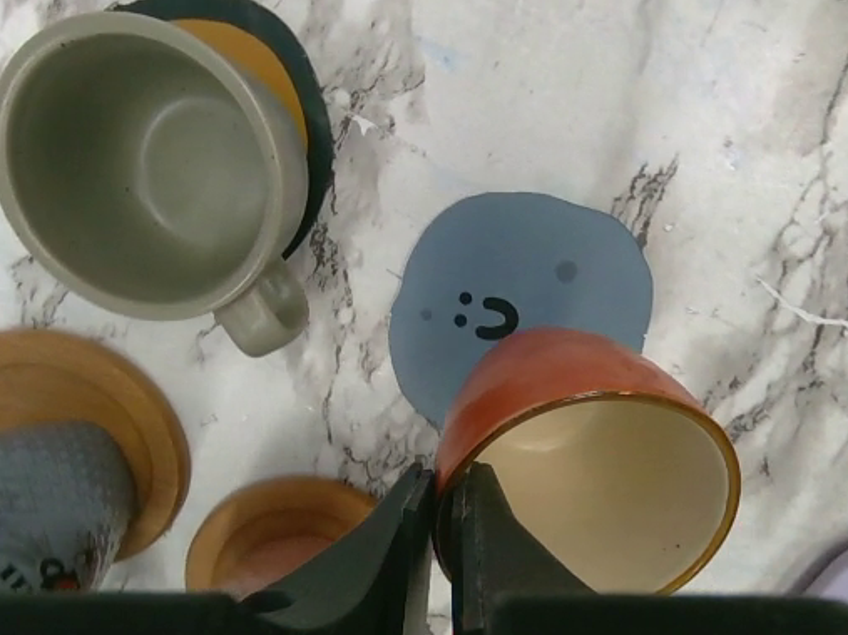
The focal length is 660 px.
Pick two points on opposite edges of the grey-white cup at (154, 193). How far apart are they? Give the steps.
Real size ≈ 6.6 cm
Edges: (117, 312), (203, 43)
Apparent size = √((203 − 117)² + (312 − 43)²) = 282 px
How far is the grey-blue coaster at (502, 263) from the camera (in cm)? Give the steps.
Real size ≈ 8.6 cm
Edges: (390, 336), (637, 242)
Apparent size = √((637 − 390)² + (336 − 242)²) = 264 px
Distance from the camera = focal length × real size / apparent size = 660 × 8.6 / 264 = 21.5 cm
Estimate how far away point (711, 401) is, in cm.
23.1
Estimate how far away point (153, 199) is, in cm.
19.2
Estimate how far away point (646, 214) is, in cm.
20.9
